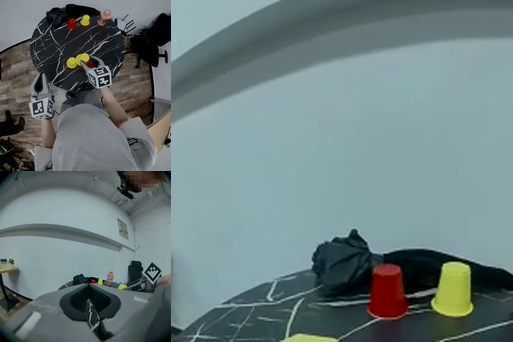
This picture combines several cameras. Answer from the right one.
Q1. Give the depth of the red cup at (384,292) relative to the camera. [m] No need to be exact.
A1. 0.37

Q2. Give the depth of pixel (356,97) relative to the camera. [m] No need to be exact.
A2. 0.79

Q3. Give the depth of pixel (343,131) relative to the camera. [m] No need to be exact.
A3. 0.81

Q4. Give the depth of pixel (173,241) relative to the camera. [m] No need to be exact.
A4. 1.11

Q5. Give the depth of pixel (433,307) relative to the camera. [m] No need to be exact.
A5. 0.38

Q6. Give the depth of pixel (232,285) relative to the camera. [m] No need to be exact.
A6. 0.99

